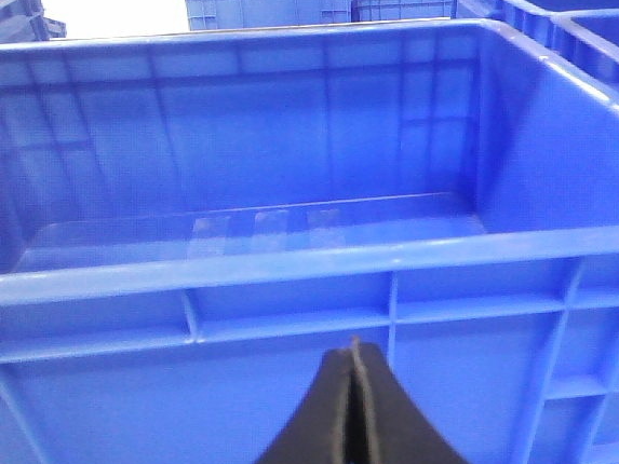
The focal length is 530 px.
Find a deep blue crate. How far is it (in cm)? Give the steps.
Pixel: (229, 15)
Opposite edges: (188, 12), (349, 12)
Size in the image = 349 - 188 = 161 px
Real size: about 42.1 cm
Depth = focal length * real size / size in the image = 530 * 42.1 / 161 = 138.6 cm
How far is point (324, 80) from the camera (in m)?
0.447
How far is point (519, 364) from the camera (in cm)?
21.5
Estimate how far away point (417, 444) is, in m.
0.076
